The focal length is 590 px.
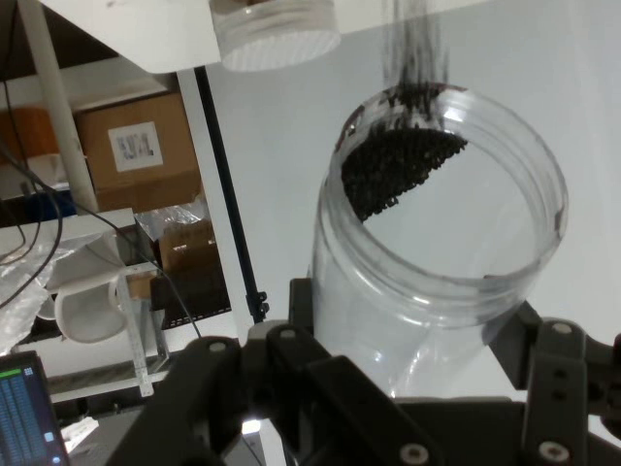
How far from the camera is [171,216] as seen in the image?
53.49 inches

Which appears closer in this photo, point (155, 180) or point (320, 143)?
point (320, 143)

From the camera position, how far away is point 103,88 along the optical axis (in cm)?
115.4

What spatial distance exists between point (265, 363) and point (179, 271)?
5.145 feet

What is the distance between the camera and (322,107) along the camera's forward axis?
3.547 feet

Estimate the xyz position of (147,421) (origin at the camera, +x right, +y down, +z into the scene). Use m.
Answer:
(-0.030, 0.035, 0.108)

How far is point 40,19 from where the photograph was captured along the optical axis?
1.091 metres

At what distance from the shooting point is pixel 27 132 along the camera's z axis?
113.9cm

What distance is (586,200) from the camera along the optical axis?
1028 millimetres

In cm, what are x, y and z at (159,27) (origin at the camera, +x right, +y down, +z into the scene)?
(-15.4, -20.8, 60.0)

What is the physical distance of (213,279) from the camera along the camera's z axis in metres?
1.659

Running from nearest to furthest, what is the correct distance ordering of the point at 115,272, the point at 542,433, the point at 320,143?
the point at 542,433, the point at 320,143, the point at 115,272

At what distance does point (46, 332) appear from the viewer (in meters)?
3.410

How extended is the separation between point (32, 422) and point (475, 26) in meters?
0.989

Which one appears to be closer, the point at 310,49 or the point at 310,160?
the point at 310,49

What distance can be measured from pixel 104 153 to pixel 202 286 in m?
0.519

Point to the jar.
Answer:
(441, 263)

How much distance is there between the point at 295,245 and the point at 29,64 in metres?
0.629
